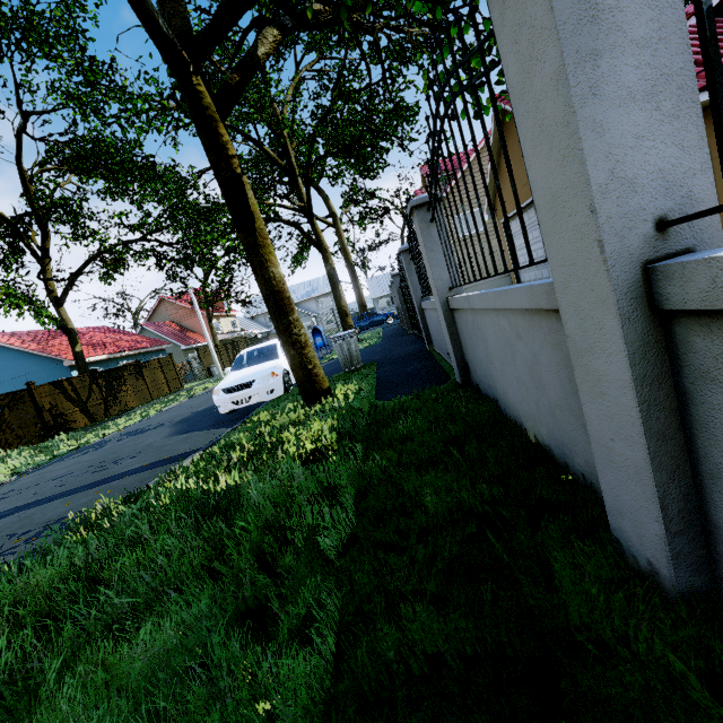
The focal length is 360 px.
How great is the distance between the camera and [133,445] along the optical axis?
28.3 feet

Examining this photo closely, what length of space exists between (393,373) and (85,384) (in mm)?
17827

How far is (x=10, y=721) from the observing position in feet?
5.09

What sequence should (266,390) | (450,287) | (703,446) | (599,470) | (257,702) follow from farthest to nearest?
(266,390) → (450,287) → (599,470) → (257,702) → (703,446)

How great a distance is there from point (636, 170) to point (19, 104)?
65.5ft

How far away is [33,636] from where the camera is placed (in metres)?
2.12

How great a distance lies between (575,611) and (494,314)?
2072 mm

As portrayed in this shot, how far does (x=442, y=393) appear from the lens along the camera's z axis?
4945 millimetres

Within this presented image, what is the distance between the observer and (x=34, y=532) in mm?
4492

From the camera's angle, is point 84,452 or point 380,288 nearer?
point 84,452

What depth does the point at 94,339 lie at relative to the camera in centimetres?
2755

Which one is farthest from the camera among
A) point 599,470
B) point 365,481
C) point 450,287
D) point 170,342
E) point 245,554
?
point 170,342

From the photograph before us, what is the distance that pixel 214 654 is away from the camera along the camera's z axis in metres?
1.59

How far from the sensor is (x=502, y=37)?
136 centimetres

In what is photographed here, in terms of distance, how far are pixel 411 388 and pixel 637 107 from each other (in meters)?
4.79

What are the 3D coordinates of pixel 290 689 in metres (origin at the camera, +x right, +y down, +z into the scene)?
(-0.26, 1.20, 1.32)

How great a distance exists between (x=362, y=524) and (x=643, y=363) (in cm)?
192

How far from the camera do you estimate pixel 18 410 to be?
15.0 m

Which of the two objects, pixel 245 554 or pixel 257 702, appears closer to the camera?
pixel 257 702

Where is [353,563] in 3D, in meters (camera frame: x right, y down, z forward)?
(-0.05, 1.11, 1.99)

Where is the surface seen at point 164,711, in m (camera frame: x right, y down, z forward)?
(-0.74, 1.31, 1.36)

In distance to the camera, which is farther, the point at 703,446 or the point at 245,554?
the point at 245,554

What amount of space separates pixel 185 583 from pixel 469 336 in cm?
343
